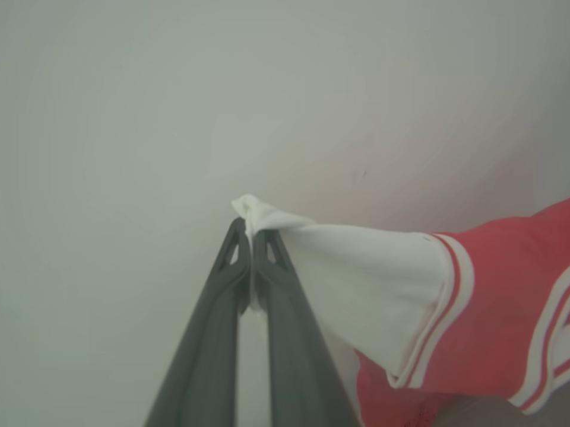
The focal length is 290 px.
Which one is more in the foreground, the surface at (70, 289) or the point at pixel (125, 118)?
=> Going with the point at pixel (125, 118).
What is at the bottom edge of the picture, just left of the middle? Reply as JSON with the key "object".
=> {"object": "gripper fingers"}
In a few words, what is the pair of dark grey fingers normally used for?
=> Grasping and holding things
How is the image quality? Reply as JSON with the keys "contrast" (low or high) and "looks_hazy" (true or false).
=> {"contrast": "low", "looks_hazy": true}
